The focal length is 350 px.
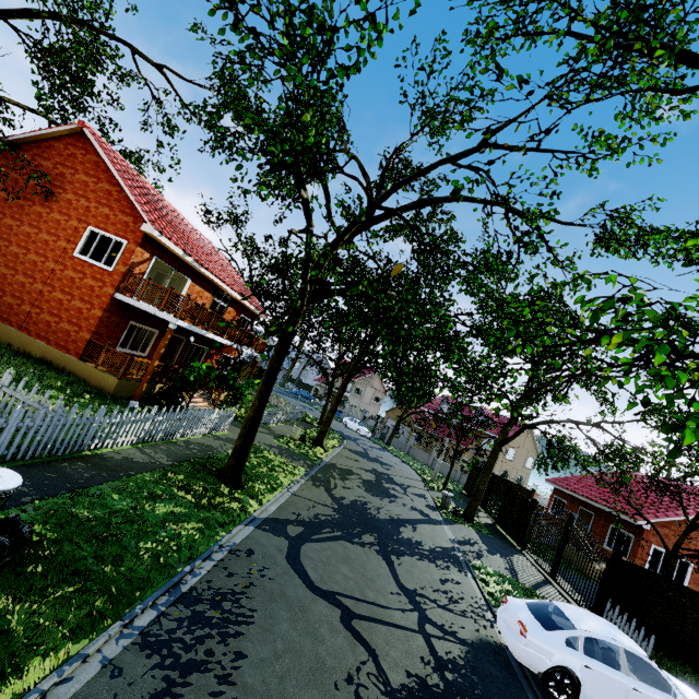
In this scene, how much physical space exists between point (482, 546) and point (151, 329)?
18.5 meters

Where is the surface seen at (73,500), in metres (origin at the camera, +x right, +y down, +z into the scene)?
(-5.22, 2.86, 6.61)

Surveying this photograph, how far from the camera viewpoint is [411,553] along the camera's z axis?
11.6 meters

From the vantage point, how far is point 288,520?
1007 cm

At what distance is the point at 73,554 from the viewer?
5.35 metres

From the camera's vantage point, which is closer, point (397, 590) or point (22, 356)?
point (397, 590)

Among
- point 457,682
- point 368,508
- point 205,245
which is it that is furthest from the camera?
point 205,245

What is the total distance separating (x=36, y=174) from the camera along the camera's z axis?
1543cm

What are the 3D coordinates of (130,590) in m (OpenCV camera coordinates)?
(-3.31, 3.64, 5.29)

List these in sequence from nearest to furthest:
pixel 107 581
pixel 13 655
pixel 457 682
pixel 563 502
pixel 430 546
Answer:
pixel 13 655 → pixel 107 581 → pixel 457 682 → pixel 430 546 → pixel 563 502

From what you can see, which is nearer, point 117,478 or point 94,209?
point 117,478

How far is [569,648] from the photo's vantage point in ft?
23.8

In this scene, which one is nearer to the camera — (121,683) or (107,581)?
(121,683)

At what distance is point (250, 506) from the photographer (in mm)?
9914

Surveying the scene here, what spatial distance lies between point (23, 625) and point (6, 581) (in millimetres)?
719

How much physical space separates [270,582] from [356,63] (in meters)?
8.75

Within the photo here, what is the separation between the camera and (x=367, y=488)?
17594 millimetres

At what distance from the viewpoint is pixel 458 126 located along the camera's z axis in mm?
5051

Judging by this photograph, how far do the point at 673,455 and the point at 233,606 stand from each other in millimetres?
6468

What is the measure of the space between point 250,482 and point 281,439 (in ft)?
26.9

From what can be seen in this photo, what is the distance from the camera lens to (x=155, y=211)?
1572cm

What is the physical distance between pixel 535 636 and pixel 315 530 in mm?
5714

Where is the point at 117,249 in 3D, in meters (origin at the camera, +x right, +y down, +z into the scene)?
(-14.14, -6.09, 21.30)
